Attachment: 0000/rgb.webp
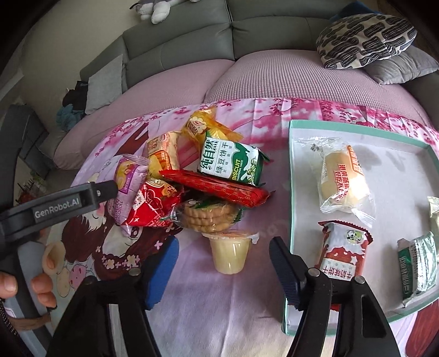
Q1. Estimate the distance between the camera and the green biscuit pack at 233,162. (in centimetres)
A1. Around 17.7cm.

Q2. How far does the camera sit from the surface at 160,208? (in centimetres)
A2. Somewhere near 16.5cm.

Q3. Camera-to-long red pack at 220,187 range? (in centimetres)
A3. Estimated at 15.3cm.

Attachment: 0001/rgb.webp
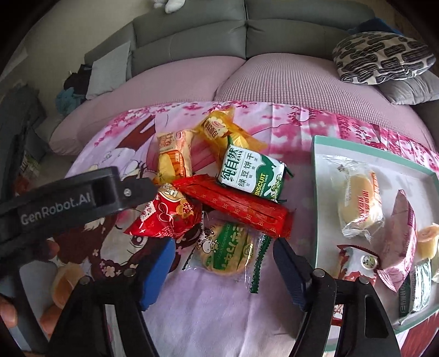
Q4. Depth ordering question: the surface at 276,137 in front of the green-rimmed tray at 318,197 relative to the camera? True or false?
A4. false

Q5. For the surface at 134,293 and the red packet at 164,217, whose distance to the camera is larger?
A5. I think the red packet at 164,217.

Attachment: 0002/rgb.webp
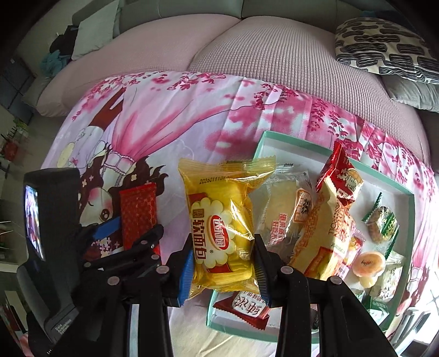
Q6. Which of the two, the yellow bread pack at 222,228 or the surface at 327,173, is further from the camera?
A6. Farther: the surface at 327,173

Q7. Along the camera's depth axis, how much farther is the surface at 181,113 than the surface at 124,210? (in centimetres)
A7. Depth difference is 4.6cm.

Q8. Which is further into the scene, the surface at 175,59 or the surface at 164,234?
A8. That's the surface at 175,59.

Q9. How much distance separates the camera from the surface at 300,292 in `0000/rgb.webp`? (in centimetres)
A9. About 6.4cm from the camera.

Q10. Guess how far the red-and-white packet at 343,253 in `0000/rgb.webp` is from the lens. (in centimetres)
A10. About 10.4cm from the camera.

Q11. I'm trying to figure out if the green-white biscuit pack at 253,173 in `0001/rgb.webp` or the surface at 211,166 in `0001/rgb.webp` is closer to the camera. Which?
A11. The green-white biscuit pack at 253,173 in `0001/rgb.webp` is in front.

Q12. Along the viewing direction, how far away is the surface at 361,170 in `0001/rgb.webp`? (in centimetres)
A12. Roughly 12.2cm from the viewpoint.

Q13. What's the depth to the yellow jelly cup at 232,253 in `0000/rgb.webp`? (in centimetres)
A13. Looks like 12.9cm.

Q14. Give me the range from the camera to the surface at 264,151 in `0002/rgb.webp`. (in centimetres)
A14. About 20.8cm.

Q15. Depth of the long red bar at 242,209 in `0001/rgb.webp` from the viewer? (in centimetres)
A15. Its depth is about 14.7cm.

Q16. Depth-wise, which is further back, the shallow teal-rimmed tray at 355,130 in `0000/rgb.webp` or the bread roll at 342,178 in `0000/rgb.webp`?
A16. The shallow teal-rimmed tray, it's more distant.

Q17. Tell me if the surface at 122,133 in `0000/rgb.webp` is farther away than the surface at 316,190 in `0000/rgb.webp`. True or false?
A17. true

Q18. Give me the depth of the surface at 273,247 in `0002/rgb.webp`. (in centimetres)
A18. 13.8cm, roughly.

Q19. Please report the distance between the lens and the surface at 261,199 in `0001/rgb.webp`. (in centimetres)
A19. 16.9cm, roughly.

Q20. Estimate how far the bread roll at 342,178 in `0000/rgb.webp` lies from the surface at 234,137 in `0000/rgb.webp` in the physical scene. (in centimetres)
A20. Just about 14.3cm.

